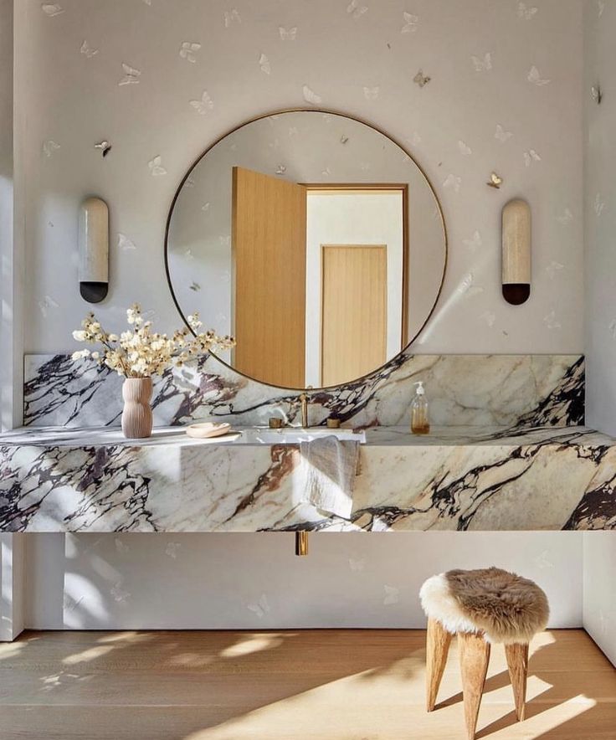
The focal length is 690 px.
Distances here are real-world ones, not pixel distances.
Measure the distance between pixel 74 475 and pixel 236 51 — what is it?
1797 mm

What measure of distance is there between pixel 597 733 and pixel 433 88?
94.7 inches

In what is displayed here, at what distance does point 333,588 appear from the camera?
2896 mm

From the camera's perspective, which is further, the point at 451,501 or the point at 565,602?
the point at 565,602

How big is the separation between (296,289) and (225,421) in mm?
616

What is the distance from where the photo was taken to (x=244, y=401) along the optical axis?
9.39 ft

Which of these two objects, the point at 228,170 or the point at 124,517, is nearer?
the point at 124,517

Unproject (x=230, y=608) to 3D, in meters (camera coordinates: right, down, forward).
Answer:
(-0.32, 0.99, 2.89)

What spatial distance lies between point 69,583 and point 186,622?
0.51m

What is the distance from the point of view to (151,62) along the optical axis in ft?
9.29

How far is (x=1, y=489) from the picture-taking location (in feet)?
7.61

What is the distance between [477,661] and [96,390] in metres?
1.77

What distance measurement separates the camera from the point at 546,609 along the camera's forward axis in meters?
2.12

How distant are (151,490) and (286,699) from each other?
85 centimetres

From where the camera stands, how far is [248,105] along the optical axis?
9.30 feet

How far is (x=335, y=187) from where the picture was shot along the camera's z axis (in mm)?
2773

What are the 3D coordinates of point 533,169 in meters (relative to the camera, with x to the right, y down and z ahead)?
(0.92, -0.82, 2.83)

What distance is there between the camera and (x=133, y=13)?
283 centimetres

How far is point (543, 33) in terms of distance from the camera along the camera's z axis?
2818mm

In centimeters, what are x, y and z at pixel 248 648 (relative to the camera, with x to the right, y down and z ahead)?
(-23, 109, 273)

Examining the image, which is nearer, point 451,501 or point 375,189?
point 451,501
